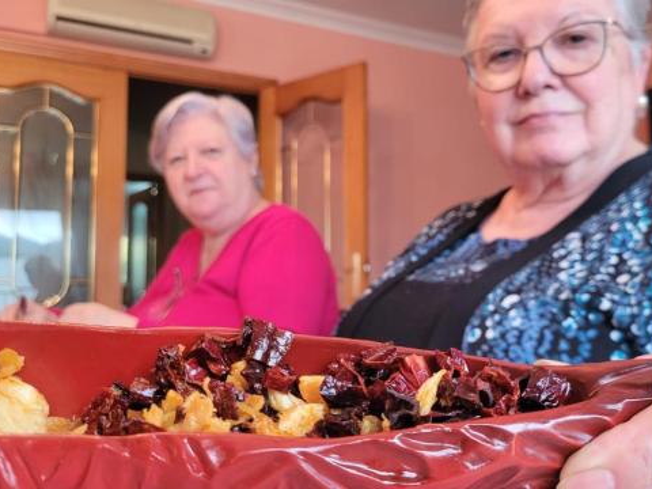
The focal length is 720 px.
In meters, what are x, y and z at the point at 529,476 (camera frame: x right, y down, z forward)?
(0.09, 0.10, 0.30)

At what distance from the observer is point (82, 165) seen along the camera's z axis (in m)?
3.33

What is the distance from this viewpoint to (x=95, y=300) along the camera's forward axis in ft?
10.8

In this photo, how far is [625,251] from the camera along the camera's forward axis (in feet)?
2.17

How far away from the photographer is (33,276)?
3266 millimetres

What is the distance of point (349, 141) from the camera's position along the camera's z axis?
3180 millimetres

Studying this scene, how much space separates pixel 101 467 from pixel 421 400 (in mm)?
152

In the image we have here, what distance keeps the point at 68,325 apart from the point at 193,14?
309 centimetres

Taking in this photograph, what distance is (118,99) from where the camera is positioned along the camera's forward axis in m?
3.33

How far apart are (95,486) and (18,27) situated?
3271 mm

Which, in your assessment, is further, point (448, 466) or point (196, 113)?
point (196, 113)

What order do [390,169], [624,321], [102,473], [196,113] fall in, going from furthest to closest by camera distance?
[390,169] > [196,113] > [624,321] > [102,473]

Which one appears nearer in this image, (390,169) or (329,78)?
(329,78)

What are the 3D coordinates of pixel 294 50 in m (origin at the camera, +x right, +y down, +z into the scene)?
(-0.16, -0.97, 3.64)

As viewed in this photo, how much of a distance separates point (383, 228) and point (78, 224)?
1.51m

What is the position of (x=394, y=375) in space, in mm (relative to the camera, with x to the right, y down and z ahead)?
(35, 67, 370)

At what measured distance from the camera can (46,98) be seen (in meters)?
3.26

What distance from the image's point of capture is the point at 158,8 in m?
3.24

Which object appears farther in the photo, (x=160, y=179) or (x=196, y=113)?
(x=160, y=179)

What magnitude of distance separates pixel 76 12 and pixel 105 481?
3170 mm

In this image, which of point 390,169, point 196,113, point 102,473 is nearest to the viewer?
point 102,473

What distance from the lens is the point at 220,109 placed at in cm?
168

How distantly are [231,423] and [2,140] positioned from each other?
126 inches
